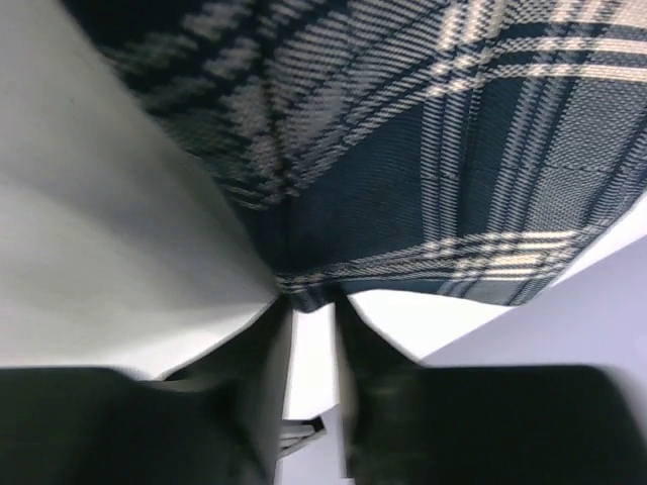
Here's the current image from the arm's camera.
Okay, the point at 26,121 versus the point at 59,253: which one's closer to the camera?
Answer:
The point at 26,121.
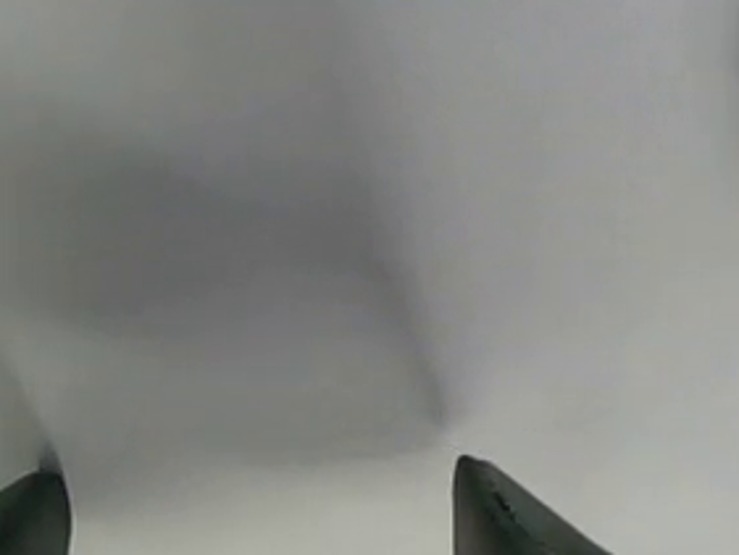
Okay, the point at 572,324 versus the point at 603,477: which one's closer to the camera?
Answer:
The point at 572,324.
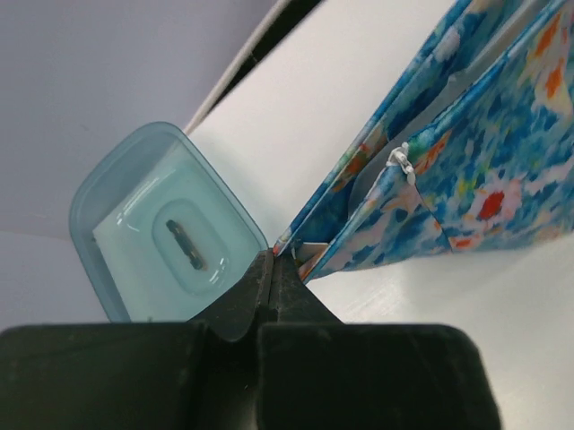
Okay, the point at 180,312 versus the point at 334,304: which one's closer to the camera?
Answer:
The point at 334,304.
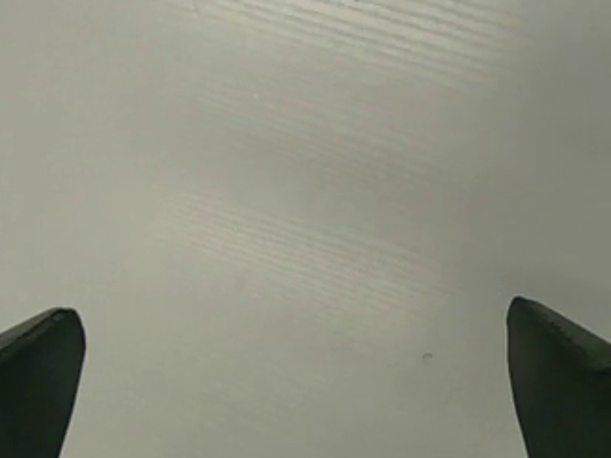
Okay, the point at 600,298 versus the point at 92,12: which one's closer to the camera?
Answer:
The point at 600,298.
